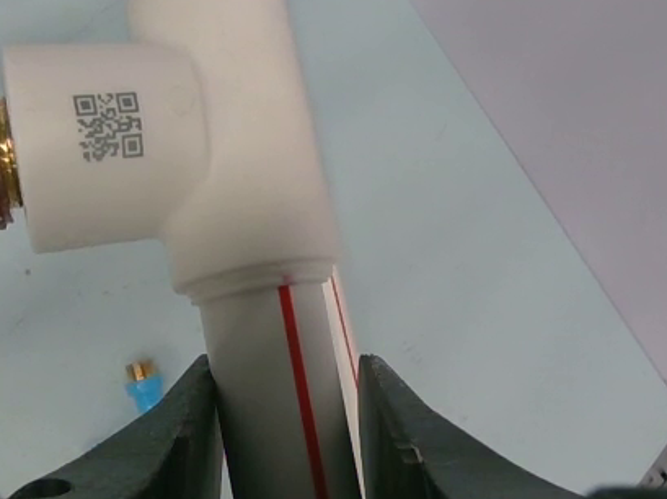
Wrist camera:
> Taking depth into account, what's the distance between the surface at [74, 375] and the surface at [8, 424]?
about 6 centimeters
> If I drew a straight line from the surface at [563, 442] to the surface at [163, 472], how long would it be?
about 63 centimeters
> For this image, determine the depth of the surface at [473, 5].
about 63 centimeters
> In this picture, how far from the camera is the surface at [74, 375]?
about 46 centimeters
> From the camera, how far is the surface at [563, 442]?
about 64 centimeters
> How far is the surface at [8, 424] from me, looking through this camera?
about 43 centimeters
